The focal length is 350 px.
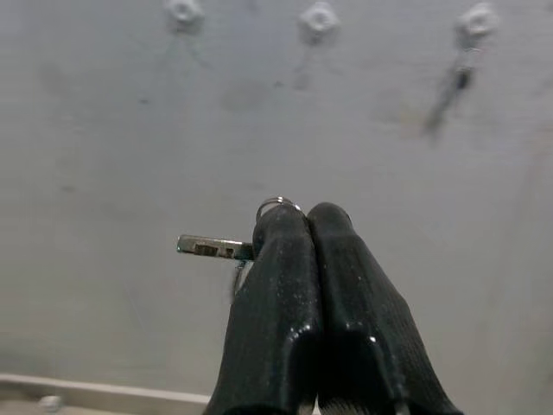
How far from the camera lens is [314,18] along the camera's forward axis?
0.543 metres

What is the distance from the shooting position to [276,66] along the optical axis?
22.60 inches

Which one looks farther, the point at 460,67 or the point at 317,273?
the point at 460,67

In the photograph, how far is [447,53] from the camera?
0.545m

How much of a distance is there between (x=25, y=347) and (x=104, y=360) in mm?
201

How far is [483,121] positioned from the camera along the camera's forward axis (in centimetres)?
57.6

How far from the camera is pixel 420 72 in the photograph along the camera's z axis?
0.559 meters

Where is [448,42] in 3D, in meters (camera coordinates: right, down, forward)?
(0.271, -0.251, 0.540)

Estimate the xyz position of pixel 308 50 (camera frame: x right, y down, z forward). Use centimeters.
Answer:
(5.6, -24.7, 56.2)

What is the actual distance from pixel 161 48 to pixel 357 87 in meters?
0.332

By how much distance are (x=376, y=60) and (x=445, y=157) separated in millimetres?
207

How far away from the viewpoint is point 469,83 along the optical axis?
1.825 ft

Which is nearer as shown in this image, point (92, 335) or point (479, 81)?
point (479, 81)

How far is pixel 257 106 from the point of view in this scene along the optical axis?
1.966 ft

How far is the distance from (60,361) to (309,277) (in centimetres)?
104.5

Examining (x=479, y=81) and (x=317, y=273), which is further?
(x=479, y=81)

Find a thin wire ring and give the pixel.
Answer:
(278, 201)

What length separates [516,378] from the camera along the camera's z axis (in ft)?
2.691
